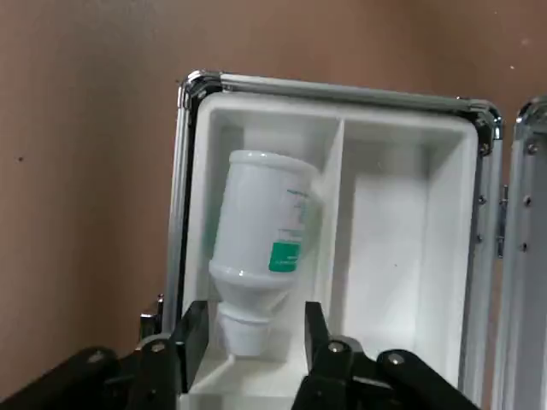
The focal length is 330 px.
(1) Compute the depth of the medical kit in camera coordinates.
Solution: 201 millimetres
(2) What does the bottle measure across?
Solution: 41 millimetres
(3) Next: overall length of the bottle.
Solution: 102 millimetres
